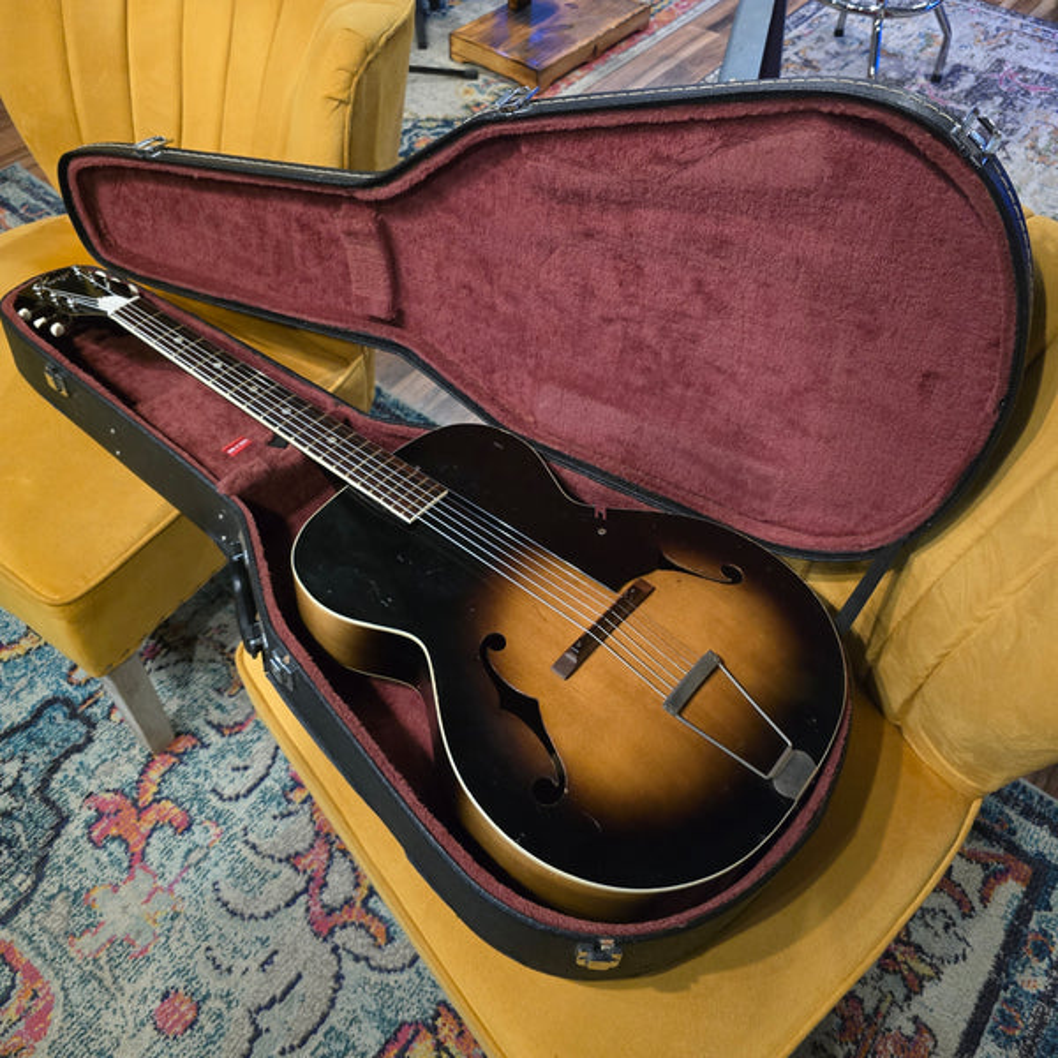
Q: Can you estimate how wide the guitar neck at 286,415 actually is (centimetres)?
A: approximately 4.8 centimeters
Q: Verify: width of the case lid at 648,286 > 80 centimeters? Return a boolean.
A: false
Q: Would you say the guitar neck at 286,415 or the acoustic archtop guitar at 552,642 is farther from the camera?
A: the guitar neck
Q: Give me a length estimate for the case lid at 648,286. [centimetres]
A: approximately 92.2 centimeters
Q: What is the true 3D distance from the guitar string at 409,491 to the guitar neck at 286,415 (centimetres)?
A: approximately 19.0 centimeters
